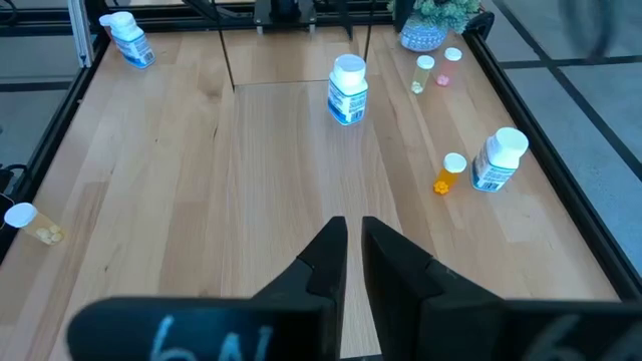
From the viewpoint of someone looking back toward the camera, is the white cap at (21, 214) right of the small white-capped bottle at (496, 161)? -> yes
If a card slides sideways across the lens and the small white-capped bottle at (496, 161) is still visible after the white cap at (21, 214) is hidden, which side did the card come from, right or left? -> left
